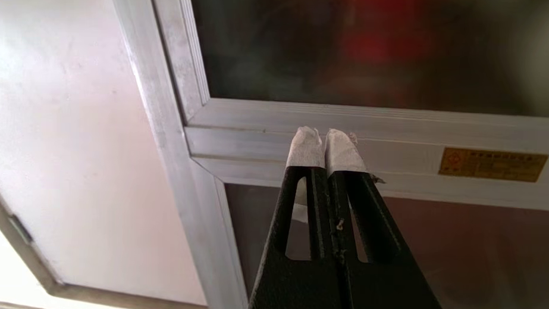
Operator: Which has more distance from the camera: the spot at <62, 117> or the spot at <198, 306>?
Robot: spot at <198, 306>
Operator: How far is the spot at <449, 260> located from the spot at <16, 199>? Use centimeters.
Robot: 93.0
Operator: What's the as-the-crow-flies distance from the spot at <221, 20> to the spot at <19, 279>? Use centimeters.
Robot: 112.3
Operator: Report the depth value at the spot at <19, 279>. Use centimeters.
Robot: 109.4
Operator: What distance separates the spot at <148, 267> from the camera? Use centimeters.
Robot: 96.6
